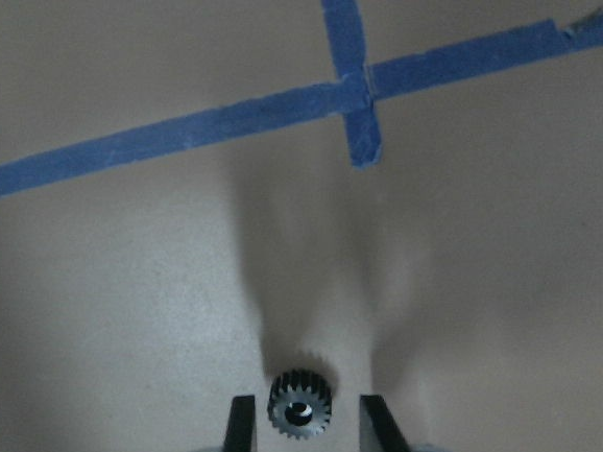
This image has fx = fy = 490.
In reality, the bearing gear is 21 millimeters wide.
